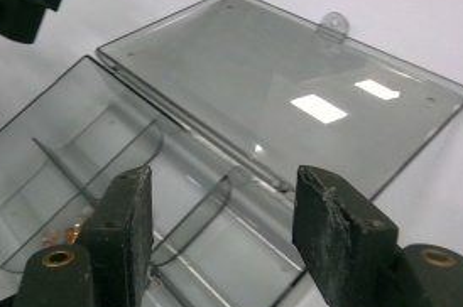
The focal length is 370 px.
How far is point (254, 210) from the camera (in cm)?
19.9
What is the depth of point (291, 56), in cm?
24.3
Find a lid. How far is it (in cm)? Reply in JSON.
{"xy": [296, 96], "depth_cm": 22.8}
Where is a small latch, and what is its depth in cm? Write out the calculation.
Position in the image: (333, 27)
Edges: (323, 20), (347, 32)
Apparent size = sqrt((347 - 323)^2 + (32 - 20)^2) = 27 px
True size ≈ 1.9 cm
Depth = focal length * true size / apparent size = 370 * 1.9 / 27 = 26.0 cm
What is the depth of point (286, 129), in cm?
21.9
